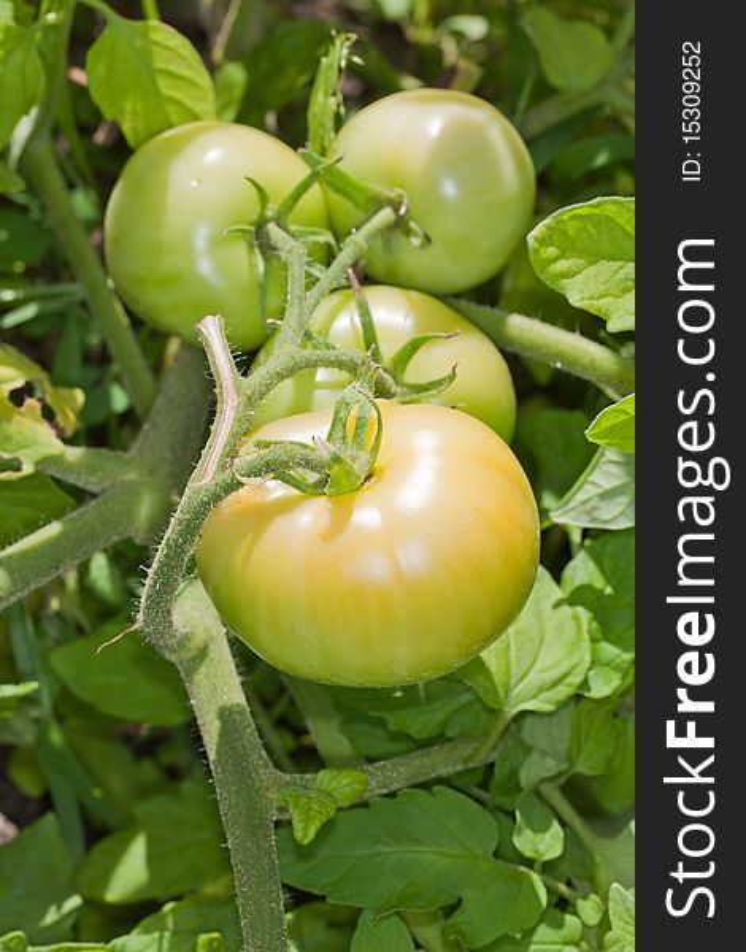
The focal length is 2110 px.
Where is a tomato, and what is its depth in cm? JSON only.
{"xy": [380, 554], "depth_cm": 48.0}
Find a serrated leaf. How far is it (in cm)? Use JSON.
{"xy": [418, 863], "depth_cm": 54.2}
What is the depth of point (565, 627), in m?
0.56
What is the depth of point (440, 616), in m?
0.49
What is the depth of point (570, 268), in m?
0.52
